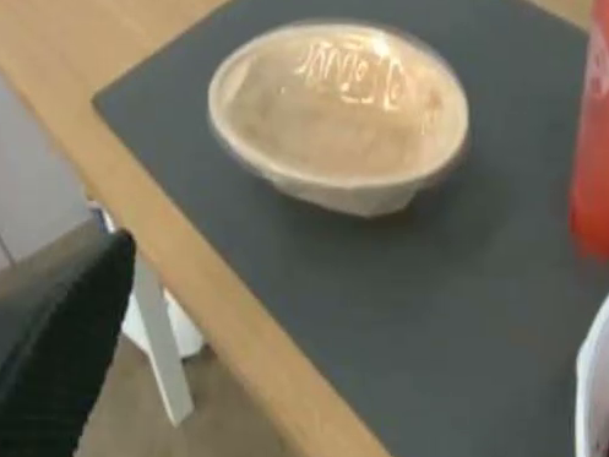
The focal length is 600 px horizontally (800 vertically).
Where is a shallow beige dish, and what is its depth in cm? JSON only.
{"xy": [346, 113], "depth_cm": 52.5}
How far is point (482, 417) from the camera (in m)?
0.40
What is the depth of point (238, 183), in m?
0.53
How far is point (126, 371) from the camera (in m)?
1.42
